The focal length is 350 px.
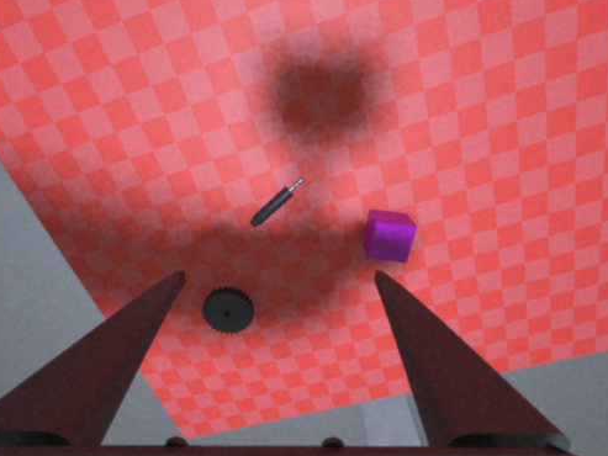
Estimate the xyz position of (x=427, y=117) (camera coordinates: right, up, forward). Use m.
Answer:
(0.087, 0.077, 0.253)

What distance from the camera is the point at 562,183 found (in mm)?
270

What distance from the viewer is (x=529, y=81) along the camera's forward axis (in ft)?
0.803

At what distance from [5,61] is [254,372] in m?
0.316

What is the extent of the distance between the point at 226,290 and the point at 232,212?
71 mm

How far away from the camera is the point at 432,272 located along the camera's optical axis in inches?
11.73

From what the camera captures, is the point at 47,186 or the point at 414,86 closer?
the point at 414,86

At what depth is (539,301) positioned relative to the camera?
308mm

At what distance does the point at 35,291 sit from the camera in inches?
45.94

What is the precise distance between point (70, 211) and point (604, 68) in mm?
400

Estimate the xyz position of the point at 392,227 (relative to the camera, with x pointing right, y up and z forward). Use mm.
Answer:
(63, -1, 251)

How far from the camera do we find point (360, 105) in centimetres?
25.0

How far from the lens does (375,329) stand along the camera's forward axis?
32.0cm

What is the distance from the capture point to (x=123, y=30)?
0.234m

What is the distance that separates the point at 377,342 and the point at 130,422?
151.2cm

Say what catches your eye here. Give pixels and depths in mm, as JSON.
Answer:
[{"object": "gear", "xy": [228, 309], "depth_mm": 301}, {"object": "plug", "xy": [274, 203], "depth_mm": 266}, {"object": "cube", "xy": [389, 236], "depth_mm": 253}]
